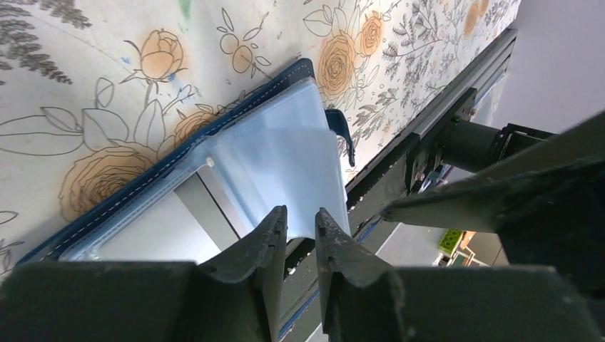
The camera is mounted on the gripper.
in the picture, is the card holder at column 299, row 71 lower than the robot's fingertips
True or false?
false
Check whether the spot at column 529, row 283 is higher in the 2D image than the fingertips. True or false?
false
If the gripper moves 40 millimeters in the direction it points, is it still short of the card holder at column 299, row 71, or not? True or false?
true
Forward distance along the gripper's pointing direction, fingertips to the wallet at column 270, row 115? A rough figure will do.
40 millimeters
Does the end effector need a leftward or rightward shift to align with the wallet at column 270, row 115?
left
